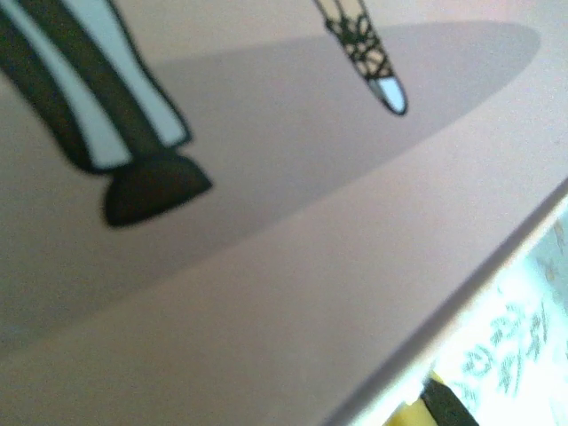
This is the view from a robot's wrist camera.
Depth estimate for the spot at <472, 378>, please. Answer in a sentence.
=> The spot at <472, 378> sits about 15.6 cm away.
What distance is there between the spot at <534, 383> and the spot at <465, 346>? Tell me briefly.
=> Best guess: 5.5 cm.
How far is the spot at <534, 383> from where the picture was taken? Answer in a sentence.
=> It's 17.6 cm away.
